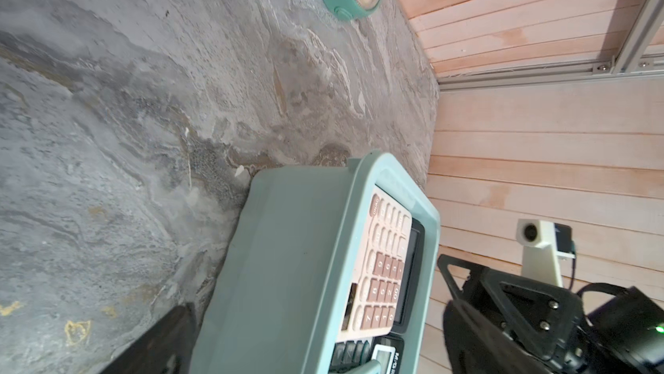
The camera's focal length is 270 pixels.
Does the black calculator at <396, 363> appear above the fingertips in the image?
No
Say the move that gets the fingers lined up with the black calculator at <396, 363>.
8.3 centimeters right and 22.3 centimeters down
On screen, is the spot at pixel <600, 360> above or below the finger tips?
Below
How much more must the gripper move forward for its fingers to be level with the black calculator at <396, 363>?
Roughly 10.2 centimeters
